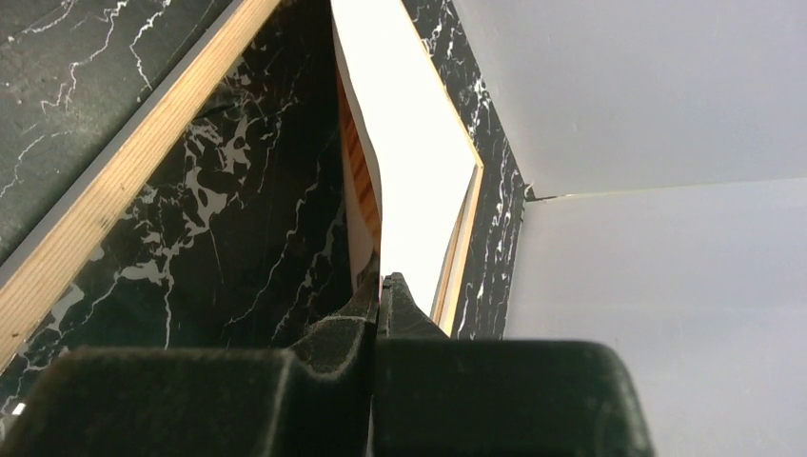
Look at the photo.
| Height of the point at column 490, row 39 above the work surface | 2.3 centimeters. |
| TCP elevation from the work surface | 12.5 centimeters. |
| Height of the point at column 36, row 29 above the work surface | 0.0 centimeters. |
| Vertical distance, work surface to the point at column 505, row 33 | 4.7 centimeters. |
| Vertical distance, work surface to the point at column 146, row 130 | 1.9 centimeters. |
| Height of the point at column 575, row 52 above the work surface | 13.2 centimeters. |
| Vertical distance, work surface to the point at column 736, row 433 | 27.9 centimeters. |
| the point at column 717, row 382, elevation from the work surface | 26.8 centimeters. |
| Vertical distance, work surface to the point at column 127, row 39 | 0.0 centimeters. |
